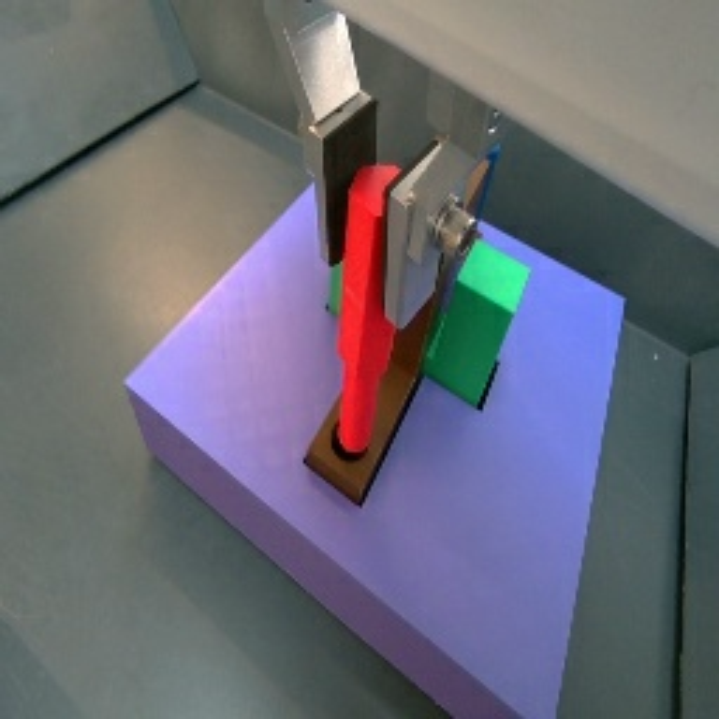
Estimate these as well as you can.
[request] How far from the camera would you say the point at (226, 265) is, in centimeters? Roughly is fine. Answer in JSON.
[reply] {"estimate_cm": 36}
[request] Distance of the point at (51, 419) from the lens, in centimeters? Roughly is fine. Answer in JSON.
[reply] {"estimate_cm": 27}
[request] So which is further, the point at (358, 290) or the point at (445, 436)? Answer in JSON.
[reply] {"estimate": "point at (445, 436)"}
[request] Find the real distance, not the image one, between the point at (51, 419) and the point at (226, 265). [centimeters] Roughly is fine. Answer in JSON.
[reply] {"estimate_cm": 15}
